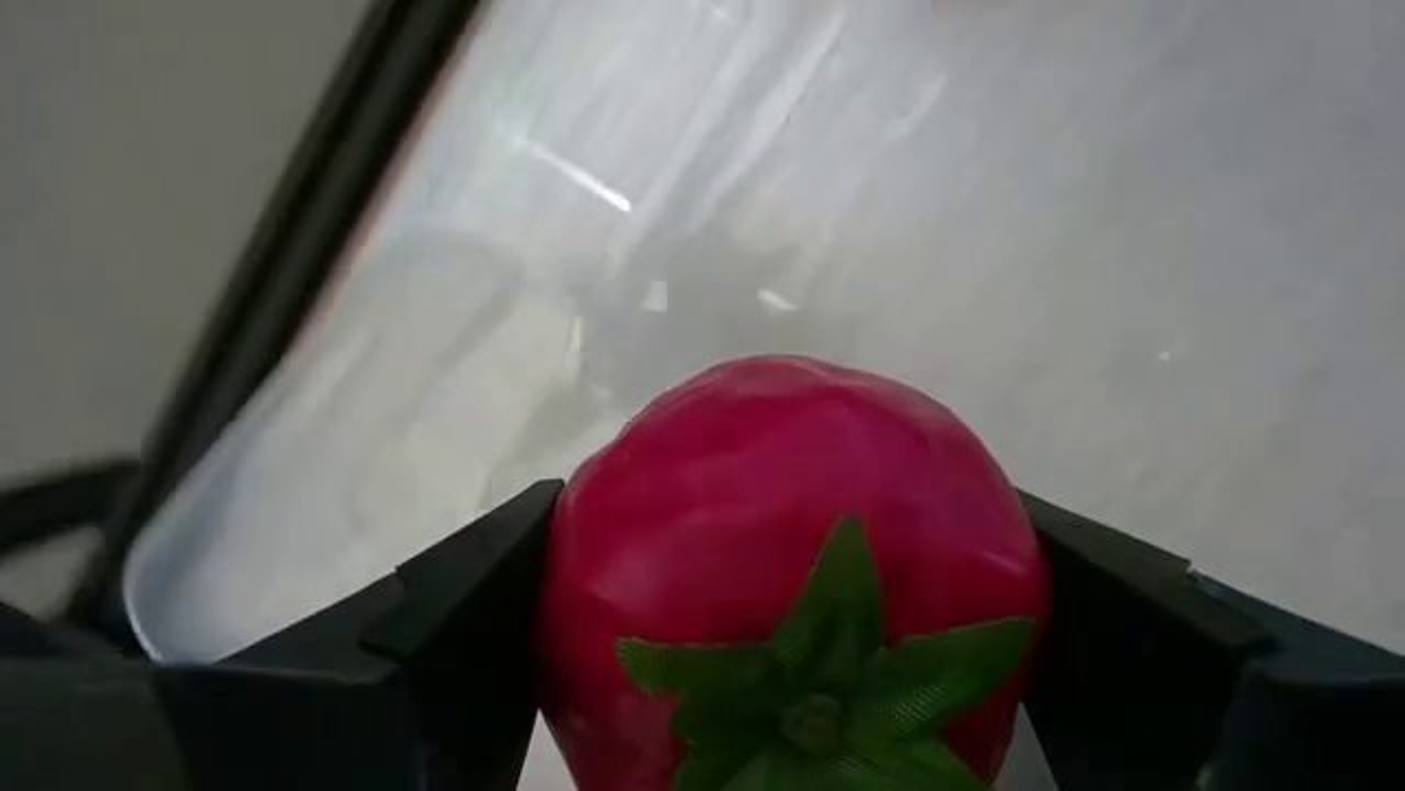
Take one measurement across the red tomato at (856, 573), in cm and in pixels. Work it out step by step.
True size: about 5.5 cm
Opposite edges: (547, 573), (1046, 573)
Apparent size = 1046 - 547 = 499 px
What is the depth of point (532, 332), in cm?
24.4
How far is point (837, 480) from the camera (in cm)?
7.1
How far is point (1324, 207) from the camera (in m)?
0.236
